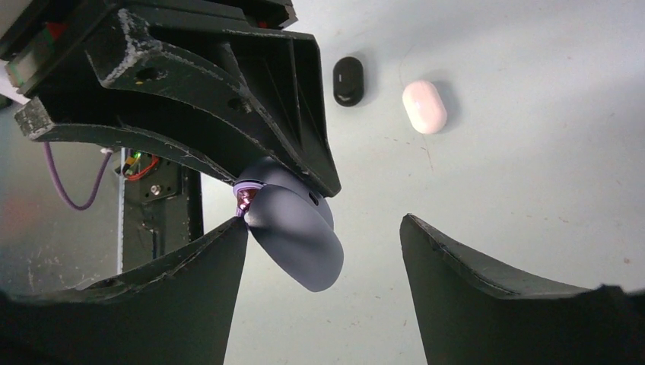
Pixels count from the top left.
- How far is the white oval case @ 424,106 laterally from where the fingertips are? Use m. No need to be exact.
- 0.11 meters to the right
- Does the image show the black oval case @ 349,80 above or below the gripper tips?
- above
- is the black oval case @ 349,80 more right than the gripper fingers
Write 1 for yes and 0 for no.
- 1
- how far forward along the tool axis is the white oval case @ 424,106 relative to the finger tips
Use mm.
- about 216 millimeters
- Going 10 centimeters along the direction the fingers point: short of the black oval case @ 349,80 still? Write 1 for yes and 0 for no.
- 1
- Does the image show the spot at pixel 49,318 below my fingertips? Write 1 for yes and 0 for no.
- 1
